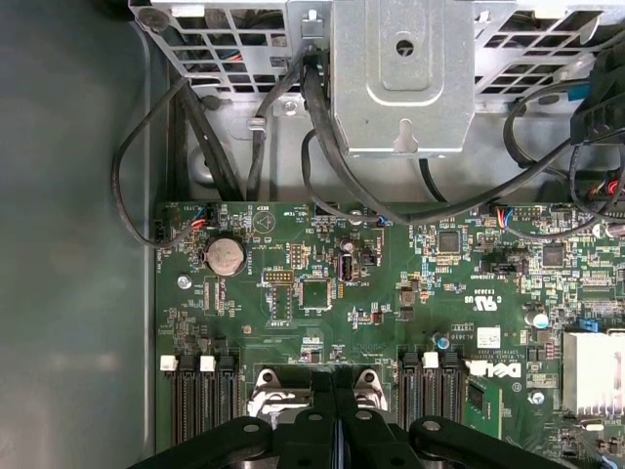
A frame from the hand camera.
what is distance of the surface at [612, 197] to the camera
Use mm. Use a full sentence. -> The z-distance from the camera to the surface at [612, 197] is 201 millimetres.
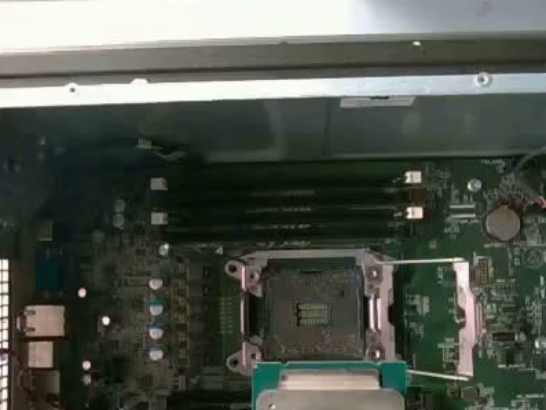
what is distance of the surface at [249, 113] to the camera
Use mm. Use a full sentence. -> The z-distance from the camera to the surface at [249, 113] is 246 millimetres.
